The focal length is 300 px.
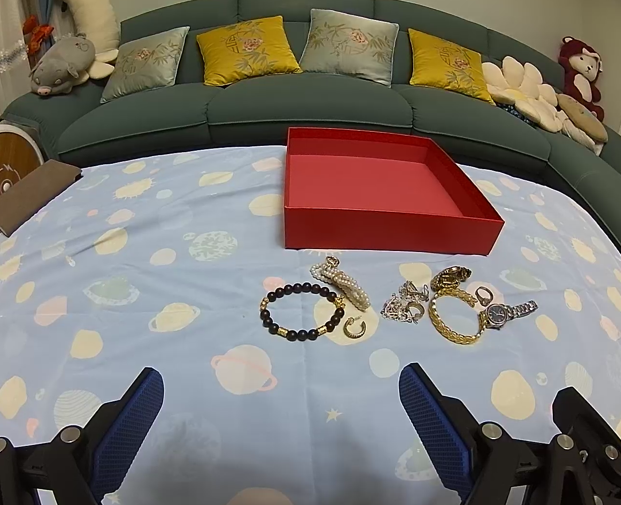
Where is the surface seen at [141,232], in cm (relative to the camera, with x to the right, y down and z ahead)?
(-19.9, -2.8, 31.7)

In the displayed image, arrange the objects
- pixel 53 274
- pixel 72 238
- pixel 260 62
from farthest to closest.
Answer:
pixel 260 62
pixel 72 238
pixel 53 274

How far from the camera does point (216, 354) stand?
0.21 m

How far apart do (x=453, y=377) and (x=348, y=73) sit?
4.297 ft

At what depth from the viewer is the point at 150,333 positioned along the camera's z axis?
0.713ft

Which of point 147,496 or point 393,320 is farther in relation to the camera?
point 393,320

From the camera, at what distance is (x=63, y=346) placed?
194 mm

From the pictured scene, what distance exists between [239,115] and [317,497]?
3.326 feet

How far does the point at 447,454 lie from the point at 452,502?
13.1 cm

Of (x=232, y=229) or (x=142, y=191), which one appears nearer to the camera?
(x=232, y=229)

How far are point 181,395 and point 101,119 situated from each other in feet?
3.95

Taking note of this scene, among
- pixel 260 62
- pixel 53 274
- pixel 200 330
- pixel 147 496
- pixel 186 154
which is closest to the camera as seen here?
pixel 147 496

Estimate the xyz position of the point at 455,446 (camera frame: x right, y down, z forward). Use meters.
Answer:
(0.042, 0.051, 0.063)

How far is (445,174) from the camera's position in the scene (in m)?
0.41

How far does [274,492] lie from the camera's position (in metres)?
0.14

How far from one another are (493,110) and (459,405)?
1370 millimetres

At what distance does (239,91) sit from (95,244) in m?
0.87

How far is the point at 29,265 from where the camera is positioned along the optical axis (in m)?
0.27

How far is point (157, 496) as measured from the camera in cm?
12.3

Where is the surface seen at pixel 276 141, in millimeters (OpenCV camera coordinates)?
(-107, -379, 968)

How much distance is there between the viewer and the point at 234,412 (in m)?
0.18

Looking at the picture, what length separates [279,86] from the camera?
38.46 inches

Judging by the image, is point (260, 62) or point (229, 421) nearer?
point (229, 421)
